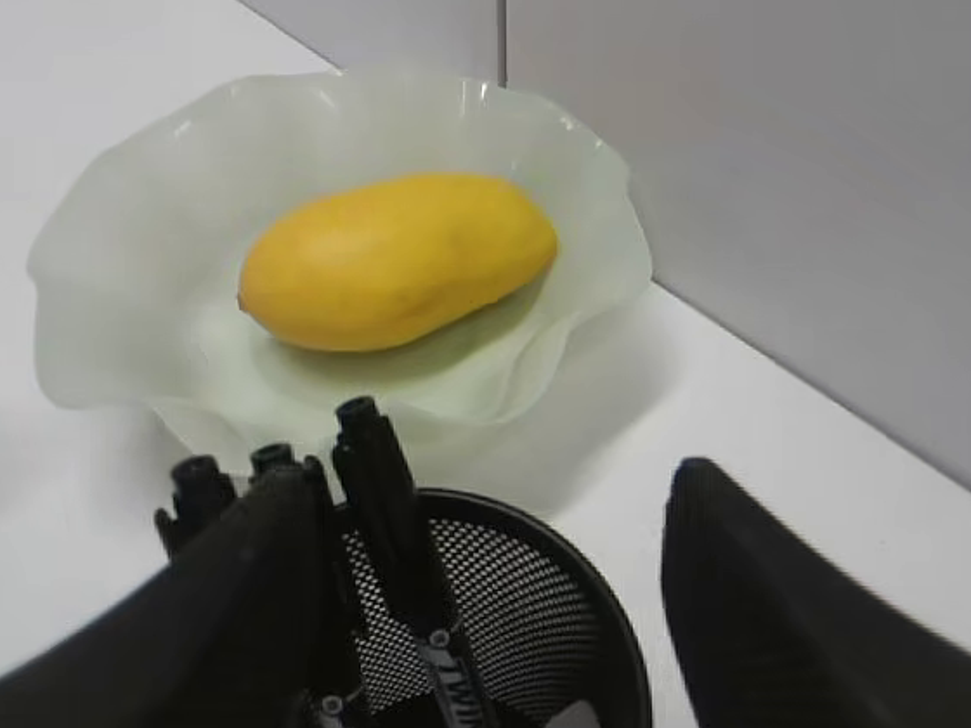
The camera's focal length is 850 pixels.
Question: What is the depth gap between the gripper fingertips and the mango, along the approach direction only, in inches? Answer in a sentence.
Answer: That'd be 7.4 in.

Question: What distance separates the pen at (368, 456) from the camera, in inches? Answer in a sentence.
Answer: The pen at (368, 456) sits about 5.8 in away.

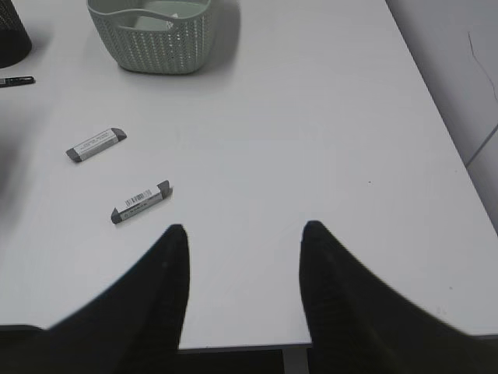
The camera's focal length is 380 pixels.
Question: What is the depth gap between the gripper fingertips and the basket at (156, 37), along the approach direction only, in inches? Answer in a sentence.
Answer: That'd be 14.7 in.

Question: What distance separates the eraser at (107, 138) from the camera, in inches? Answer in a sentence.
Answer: The eraser at (107, 138) sits about 16.8 in away.

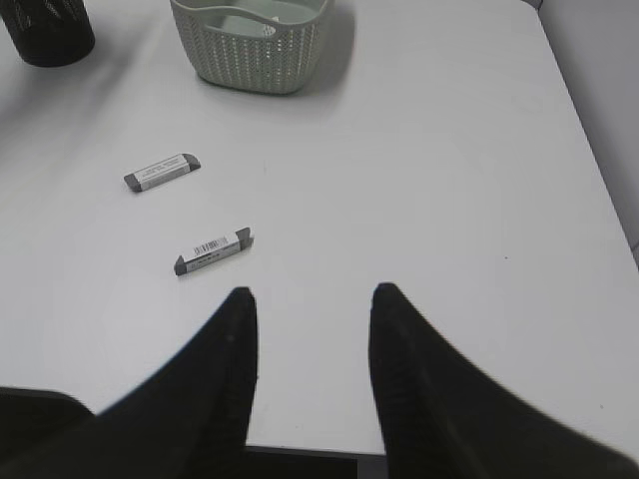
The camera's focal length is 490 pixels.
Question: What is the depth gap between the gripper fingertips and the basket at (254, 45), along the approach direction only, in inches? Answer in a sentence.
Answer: That'd be 14.9 in.

